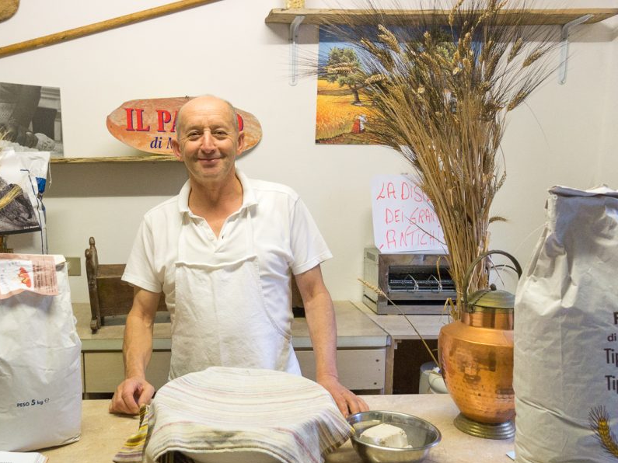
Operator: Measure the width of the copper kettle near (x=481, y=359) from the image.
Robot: ~0.4 ft
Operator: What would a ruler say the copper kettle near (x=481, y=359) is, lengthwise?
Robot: ~1.2 ft
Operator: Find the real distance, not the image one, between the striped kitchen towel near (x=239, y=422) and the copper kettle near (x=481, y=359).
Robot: ~1.6 ft
